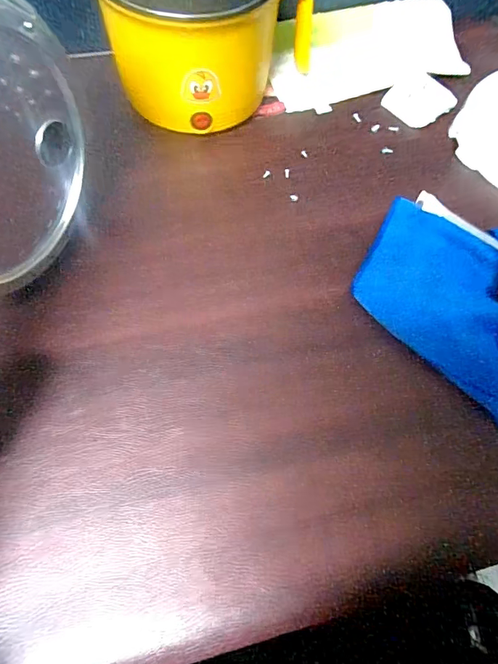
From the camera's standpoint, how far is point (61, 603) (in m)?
0.28

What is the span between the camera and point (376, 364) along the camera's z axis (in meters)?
0.36

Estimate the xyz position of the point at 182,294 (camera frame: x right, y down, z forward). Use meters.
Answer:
(-0.062, -0.035, 0.381)

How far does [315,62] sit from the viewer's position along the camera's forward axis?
0.49 metres

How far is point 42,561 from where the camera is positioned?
0.28 m

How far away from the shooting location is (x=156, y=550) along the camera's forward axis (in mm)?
291

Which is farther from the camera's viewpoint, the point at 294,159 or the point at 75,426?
the point at 294,159

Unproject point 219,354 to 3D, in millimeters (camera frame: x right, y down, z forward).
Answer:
(-26, 20, 357)

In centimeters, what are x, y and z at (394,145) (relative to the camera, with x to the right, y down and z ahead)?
(16.5, -21.2, 46.5)

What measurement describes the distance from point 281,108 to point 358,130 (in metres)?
0.09

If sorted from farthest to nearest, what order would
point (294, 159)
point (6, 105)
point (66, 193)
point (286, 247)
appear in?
point (294, 159) > point (286, 247) > point (66, 193) > point (6, 105)

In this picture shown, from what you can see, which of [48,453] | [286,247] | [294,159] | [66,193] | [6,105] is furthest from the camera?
[294,159]

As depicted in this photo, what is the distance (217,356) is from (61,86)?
23.7 centimetres

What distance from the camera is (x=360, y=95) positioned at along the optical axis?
0.49m

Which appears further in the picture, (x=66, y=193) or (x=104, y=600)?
(x=66, y=193)

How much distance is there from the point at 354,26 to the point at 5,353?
0.53 m

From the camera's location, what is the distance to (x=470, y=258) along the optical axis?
14.88 inches

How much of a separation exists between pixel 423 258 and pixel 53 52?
0.34m

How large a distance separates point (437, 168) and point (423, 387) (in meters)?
0.26

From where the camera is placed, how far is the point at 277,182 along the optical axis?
0.43 m

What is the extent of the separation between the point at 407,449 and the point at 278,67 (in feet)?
1.47

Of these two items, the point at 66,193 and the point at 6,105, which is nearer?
the point at 6,105

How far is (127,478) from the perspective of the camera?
0.31 meters
